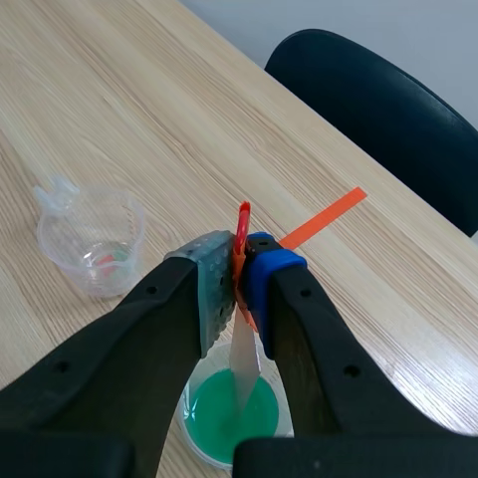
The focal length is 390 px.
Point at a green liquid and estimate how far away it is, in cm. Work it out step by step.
Location: (216, 425)
Endpoints: (191, 438), (270, 386)
Span in the image = sqrt((270 - 191)^2 + (438 - 386)^2) = 95 px
True span: about 8.2 cm
Depth = focal length * true span / span in the image = 390 * 8.2 / 95 = 33.7 cm
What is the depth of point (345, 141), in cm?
59.7
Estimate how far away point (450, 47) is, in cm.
98.3
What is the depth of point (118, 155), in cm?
51.3
